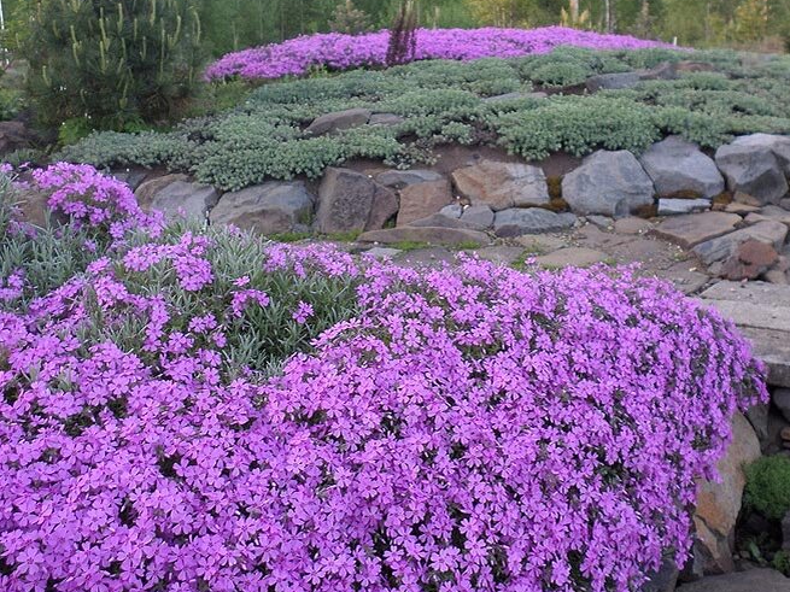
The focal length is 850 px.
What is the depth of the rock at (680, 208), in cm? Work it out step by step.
Opposite edges: (656, 207), (711, 207)
Physical span ≈ 35.7 cm
Span in the image = 711 - 656 = 55 px
Depth = focal length · physical span / span in the image = 850 · 35.7 / 55 = 551.7 cm
